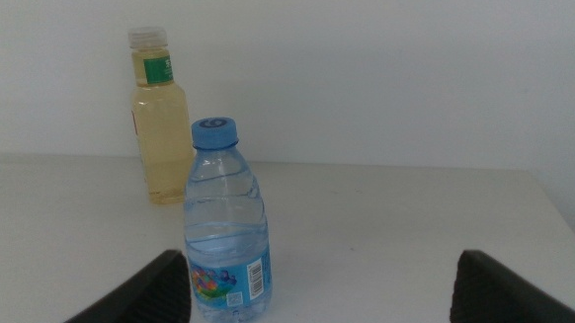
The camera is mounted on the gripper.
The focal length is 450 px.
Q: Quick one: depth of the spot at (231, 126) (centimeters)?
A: About 30.8 cm.
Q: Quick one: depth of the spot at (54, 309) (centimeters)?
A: About 38.8 cm.
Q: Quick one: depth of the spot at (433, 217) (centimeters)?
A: About 50.5 cm.
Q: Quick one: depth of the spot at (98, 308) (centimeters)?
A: About 8.6 cm.
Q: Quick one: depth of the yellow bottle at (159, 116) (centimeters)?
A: About 51.2 cm.
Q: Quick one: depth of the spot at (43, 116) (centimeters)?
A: About 71.6 cm.
